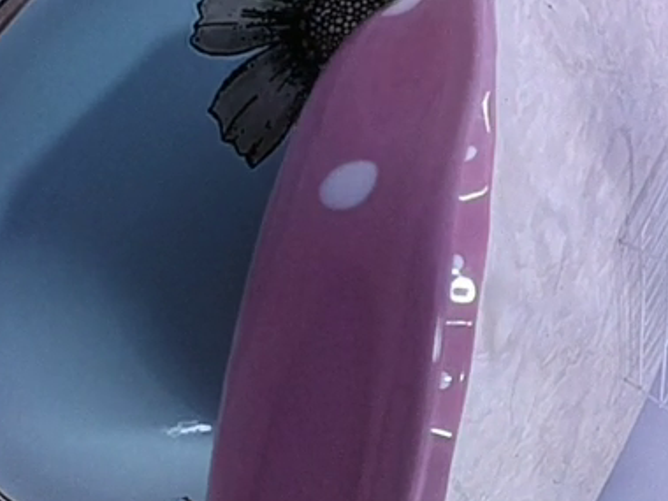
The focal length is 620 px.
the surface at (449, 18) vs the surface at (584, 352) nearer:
the surface at (449, 18)
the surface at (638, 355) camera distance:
68.3 cm
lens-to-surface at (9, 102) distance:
11.5 cm
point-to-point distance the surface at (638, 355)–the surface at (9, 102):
73.3 cm
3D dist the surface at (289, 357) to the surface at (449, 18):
4.5 cm
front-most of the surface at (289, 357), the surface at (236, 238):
the surface at (289, 357)
